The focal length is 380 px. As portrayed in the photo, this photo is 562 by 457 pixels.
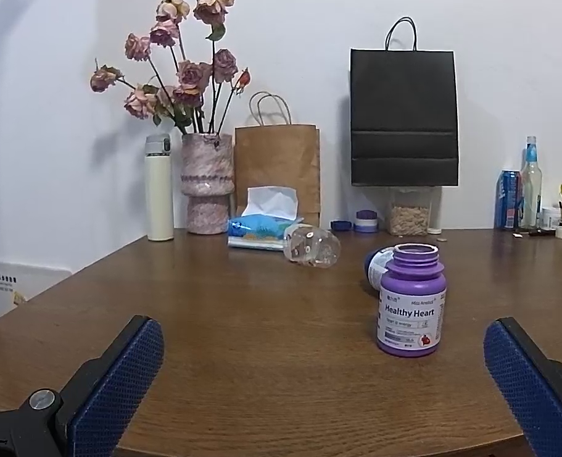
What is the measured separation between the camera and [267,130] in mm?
903

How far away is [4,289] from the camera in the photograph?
1.101m

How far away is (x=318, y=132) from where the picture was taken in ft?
3.067

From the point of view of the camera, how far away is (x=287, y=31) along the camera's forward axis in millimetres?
897

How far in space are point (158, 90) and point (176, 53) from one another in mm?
164

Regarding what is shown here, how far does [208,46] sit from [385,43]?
468 mm

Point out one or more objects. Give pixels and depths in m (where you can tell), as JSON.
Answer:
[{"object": "blue-lidded bottle", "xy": [374, 267]}, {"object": "flower vase", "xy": [206, 189], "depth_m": 0.868}, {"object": "brown table", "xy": [226, 346], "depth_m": 0.364}]

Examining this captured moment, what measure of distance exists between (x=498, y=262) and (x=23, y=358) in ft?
2.413

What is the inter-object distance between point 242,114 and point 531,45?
86.8 cm

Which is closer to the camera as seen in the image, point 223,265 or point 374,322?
point 374,322

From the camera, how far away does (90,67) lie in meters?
0.944

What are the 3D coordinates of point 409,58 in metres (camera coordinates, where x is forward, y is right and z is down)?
(0.773, 0.289, -0.387)

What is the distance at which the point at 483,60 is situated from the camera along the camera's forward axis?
0.869 meters

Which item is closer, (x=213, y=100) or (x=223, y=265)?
(x=223, y=265)

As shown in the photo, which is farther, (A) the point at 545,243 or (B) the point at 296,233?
(A) the point at 545,243

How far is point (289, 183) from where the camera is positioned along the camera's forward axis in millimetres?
904

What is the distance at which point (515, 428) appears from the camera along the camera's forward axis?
0.672 feet

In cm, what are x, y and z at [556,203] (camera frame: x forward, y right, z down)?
(93.2, 83.0, -6.7)
